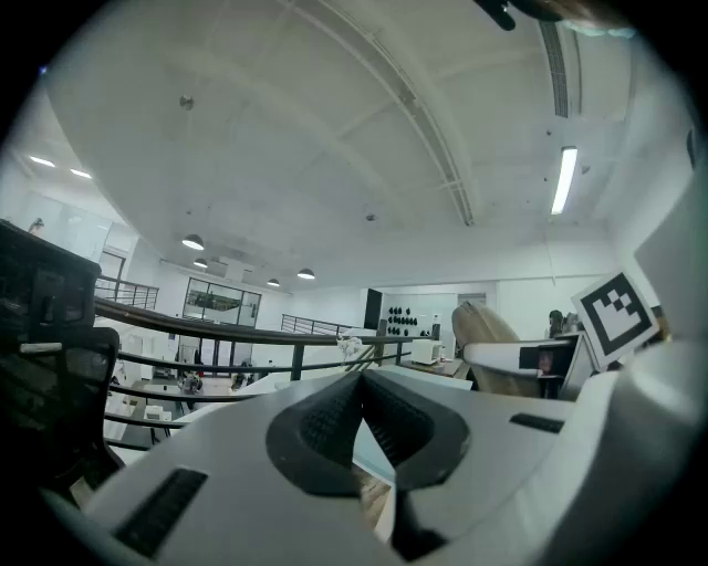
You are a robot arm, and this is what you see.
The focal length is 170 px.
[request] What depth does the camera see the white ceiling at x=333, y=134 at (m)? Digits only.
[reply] 2.00
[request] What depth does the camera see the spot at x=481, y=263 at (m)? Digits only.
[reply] 2.87
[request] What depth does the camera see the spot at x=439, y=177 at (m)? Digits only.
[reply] 2.47
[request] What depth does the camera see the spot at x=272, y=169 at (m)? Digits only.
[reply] 2.70
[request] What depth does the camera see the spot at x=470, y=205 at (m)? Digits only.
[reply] 2.60
